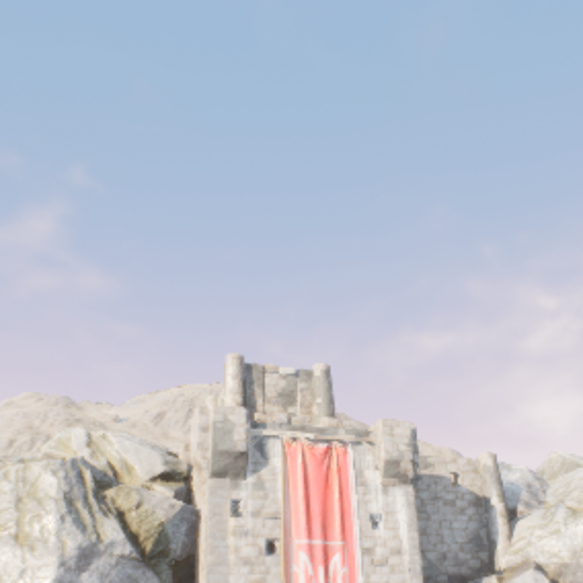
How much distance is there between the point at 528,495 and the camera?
33044 millimetres

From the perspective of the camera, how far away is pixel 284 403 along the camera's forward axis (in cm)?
3392

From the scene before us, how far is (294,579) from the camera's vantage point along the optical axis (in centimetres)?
2394

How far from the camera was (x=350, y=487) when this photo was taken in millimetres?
26732

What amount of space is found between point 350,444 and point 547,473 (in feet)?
68.5

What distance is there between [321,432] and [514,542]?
11.8m

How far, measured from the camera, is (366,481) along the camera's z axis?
2719 centimetres

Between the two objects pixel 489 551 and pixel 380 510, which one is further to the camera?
pixel 489 551

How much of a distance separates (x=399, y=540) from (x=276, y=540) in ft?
17.8

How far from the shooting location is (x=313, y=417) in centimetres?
3387

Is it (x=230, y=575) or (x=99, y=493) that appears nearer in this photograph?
(x=230, y=575)

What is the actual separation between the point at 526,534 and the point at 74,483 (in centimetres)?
2107

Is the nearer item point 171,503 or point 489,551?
point 171,503

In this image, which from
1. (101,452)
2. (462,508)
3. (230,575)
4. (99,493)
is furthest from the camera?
(462,508)

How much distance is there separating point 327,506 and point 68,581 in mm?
10231

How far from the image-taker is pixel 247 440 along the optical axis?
26.2 m

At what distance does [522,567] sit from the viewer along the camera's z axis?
28639 mm

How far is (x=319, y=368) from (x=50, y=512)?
15.9m

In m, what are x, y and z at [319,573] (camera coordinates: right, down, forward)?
(1.09, 11.29, 24.20)

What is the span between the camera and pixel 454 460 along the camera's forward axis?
32.4 metres

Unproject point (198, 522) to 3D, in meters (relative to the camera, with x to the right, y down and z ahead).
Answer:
(-3.87, 9.78, 26.19)

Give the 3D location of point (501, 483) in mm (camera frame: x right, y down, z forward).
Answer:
(10940, 10109, 32031)

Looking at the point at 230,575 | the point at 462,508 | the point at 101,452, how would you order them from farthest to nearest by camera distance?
the point at 462,508 → the point at 101,452 → the point at 230,575
